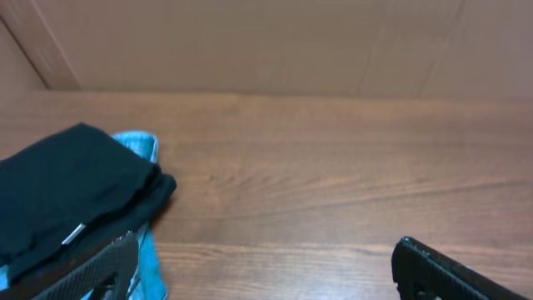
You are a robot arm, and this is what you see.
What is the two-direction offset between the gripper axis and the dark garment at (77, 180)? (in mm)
Move the gripper 253 mm to the left and 120 mm down.
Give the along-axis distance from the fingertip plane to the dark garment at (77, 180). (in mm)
About 231 mm along the axis.
